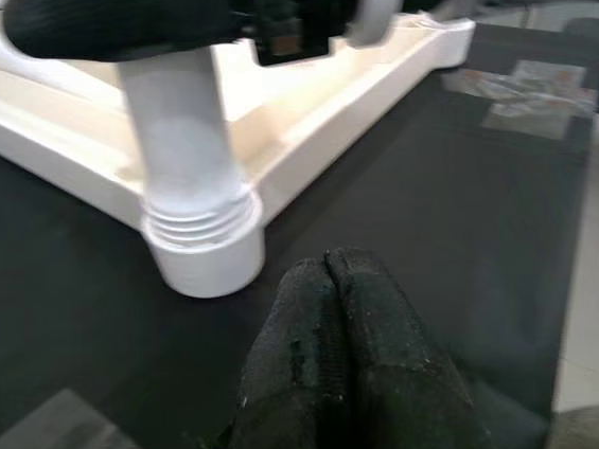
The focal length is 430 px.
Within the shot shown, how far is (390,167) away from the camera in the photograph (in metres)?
0.320

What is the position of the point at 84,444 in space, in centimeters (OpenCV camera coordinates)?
(-9.0, 9.2, 17.8)

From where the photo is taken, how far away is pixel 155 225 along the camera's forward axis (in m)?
0.201

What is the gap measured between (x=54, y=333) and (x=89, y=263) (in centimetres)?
4.5

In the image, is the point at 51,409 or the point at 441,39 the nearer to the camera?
the point at 51,409

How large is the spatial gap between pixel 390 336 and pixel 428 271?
7.56 inches

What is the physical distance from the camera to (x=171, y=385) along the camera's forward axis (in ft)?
0.644

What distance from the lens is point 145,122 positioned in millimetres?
165

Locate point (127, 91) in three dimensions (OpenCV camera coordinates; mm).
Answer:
(-64, -49, 157)

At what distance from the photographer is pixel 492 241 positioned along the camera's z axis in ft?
0.864

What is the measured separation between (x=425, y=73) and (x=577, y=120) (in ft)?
0.480

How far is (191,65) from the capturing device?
15.0cm

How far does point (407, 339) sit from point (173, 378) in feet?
0.537

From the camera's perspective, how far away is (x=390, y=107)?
15.11 inches

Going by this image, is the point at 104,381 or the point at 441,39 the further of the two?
the point at 441,39

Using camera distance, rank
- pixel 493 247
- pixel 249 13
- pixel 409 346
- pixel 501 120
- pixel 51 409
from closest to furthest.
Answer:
pixel 409 346
pixel 249 13
pixel 51 409
pixel 493 247
pixel 501 120

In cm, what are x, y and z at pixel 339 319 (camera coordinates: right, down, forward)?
(0.7, 1.6, 7.3)

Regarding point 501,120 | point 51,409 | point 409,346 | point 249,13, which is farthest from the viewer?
point 501,120

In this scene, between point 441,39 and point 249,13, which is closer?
point 249,13

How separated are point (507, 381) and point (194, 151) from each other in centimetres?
17.6

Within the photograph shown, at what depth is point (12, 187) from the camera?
300 millimetres

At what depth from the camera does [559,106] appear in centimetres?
39.2

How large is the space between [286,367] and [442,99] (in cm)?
39.5
